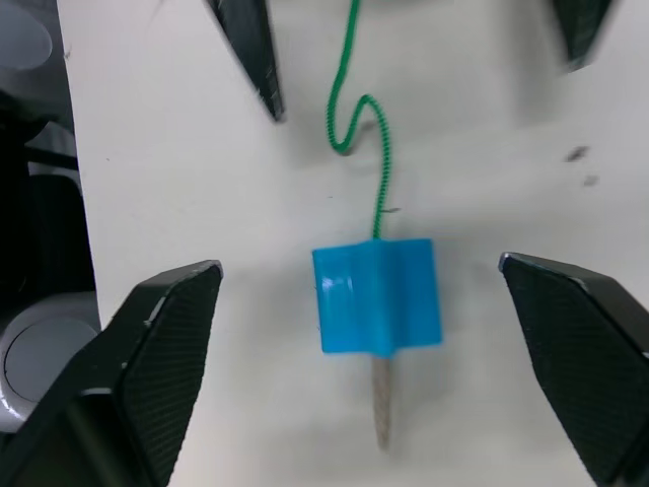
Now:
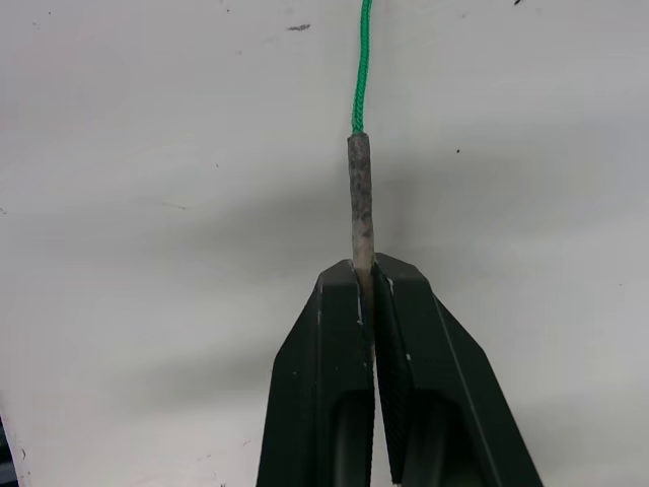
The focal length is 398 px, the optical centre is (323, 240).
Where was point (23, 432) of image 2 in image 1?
out of view
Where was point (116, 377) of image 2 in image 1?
out of view
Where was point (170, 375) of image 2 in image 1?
out of view
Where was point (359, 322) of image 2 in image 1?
on the gripper
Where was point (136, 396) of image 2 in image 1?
out of view
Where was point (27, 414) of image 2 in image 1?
out of view
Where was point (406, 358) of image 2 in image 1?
on the gripper
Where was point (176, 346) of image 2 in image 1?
out of view
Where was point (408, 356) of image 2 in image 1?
on the gripper
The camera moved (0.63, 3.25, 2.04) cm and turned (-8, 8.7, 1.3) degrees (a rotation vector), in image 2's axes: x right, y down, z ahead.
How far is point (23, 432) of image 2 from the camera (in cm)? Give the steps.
In image 1: out of view, so can't triangulate
Depth by eye ~ 10.5 cm
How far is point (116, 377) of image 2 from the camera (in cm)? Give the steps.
In image 1: out of view, so can't triangulate
Depth by eye ~ 10.7 cm
